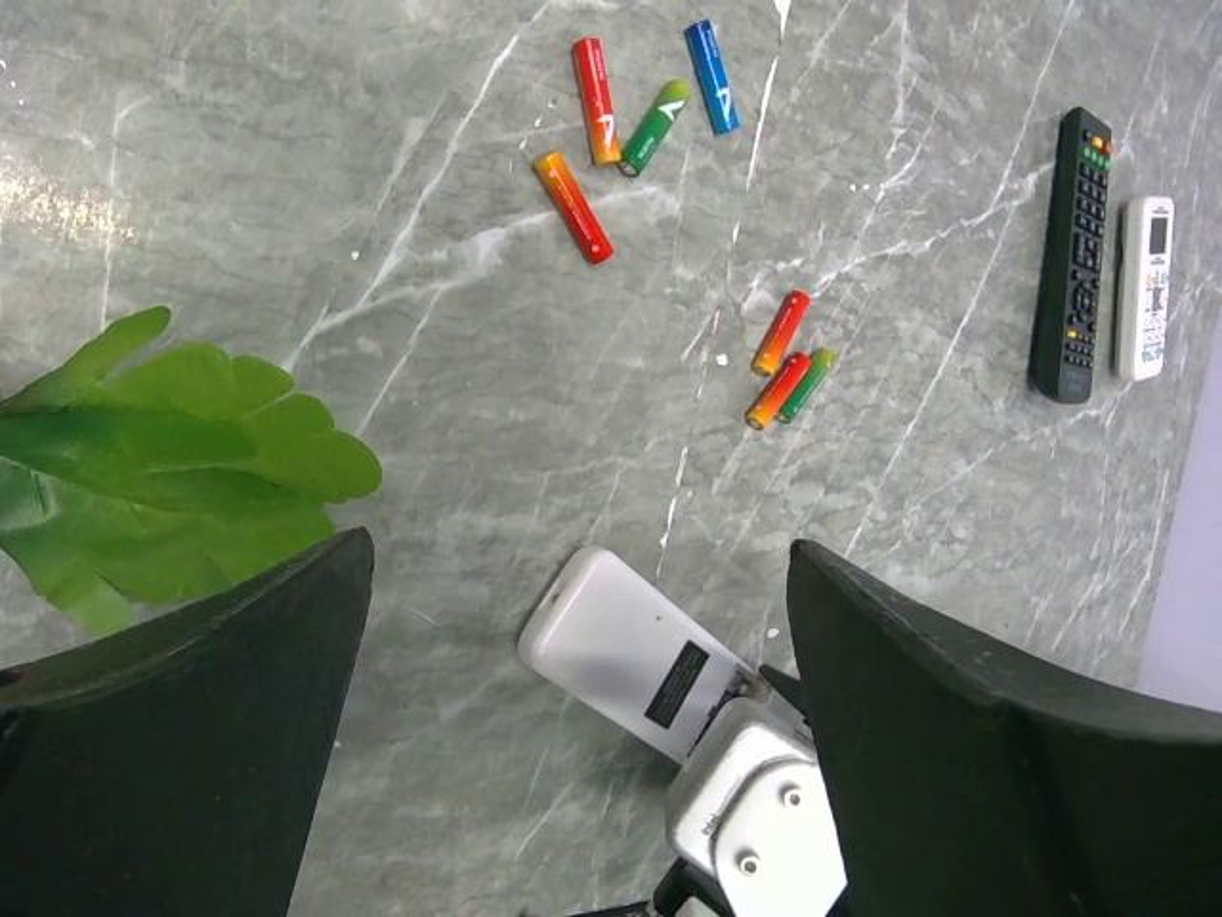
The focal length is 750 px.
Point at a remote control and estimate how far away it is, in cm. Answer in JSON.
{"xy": [1062, 342], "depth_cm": 47.1}
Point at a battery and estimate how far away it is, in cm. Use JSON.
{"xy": [646, 138], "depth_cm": 28.8}
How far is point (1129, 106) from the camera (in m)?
0.528
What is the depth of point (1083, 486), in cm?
56.3
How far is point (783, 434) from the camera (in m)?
0.365
